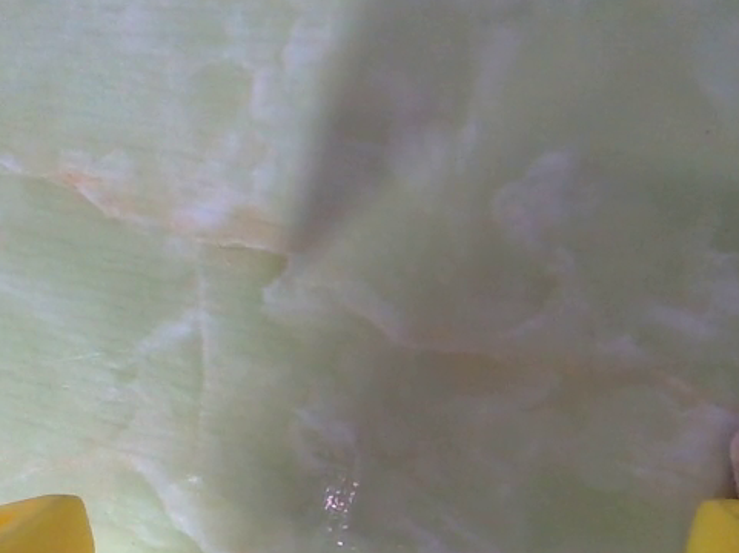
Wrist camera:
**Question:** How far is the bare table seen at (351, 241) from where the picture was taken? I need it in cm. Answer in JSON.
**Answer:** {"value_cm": 10.0}

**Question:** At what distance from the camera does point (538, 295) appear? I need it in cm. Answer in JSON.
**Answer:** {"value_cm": 9.4}

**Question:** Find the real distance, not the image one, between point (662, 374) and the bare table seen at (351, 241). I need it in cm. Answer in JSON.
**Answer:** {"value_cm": 5.3}

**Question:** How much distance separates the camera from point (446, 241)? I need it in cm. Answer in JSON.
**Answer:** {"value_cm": 9.7}

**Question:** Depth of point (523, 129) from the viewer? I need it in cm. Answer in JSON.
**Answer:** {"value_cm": 9.3}

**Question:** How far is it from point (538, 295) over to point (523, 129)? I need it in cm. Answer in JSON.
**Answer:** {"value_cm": 2.6}

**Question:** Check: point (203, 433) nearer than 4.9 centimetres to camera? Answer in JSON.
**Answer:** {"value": false}

